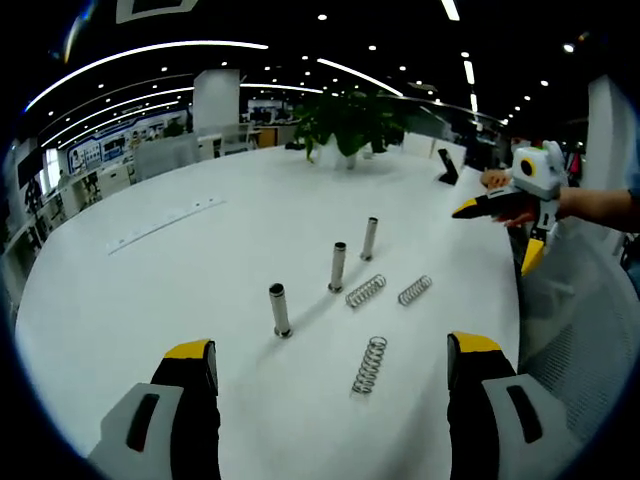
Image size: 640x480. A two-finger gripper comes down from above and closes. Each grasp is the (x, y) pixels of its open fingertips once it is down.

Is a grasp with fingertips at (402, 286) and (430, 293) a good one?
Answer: No

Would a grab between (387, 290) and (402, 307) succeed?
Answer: No

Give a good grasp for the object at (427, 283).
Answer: [[405, 281], [428, 298]]

